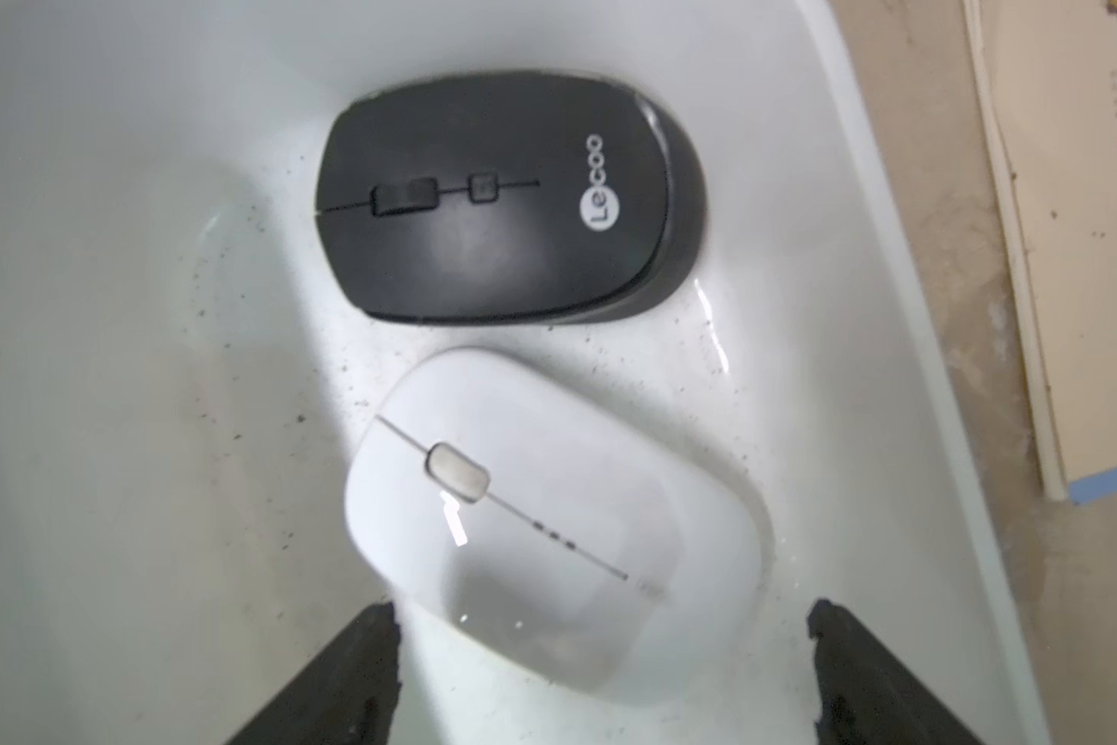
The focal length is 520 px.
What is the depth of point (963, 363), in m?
0.183
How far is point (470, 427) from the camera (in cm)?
13.0
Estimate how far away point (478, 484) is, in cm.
12.5
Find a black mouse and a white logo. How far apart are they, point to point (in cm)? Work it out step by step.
Black mouse: pixel (515, 202), depth ~ 12.4 cm
White logo: pixel (597, 205), depth ~ 12.6 cm
Difference in the image plane ~ 1.9 cm
Depth difference = 12.6 - 12.4 = 0.2 cm
Straight-line distance = sqrt(difference in the image plane**2 + depth difference**2) = sqrt(1.9**2 + 0.2**2) = 1.9 cm
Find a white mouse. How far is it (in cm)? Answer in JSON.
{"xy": [581, 549], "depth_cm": 12.7}
